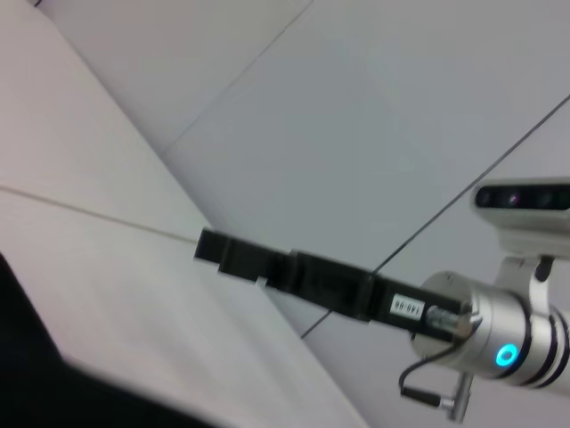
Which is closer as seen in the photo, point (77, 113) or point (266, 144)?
point (77, 113)

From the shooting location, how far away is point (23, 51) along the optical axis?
0.72 meters

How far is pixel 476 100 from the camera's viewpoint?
2.538 ft

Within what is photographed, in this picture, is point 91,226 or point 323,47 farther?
point 323,47

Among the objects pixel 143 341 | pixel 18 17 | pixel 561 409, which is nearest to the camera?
pixel 143 341

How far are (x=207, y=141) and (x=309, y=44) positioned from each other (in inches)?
8.86

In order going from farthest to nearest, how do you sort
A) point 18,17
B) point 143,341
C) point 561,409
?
point 18,17 → point 561,409 → point 143,341

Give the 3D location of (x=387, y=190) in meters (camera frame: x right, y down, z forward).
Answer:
(0.158, -0.039, 0.791)

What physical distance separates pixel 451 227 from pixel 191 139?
0.44 metres

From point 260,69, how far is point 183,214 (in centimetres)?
28.9

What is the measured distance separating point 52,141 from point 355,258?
1.420 feet

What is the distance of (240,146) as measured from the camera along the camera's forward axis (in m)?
0.88

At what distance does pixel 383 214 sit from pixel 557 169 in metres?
0.23

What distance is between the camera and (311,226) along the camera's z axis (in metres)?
0.82

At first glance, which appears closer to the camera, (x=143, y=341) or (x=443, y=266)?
(x=143, y=341)

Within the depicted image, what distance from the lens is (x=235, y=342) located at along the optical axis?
56.1 centimetres

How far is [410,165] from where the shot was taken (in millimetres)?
787

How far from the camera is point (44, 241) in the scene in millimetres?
408

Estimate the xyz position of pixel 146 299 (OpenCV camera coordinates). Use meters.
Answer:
(-0.115, 0.071, 0.472)

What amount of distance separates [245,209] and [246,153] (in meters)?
0.09

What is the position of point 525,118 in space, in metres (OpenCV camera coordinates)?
(0.338, -0.136, 0.750)

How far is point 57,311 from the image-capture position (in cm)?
35.7

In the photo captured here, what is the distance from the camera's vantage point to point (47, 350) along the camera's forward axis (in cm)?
30.4
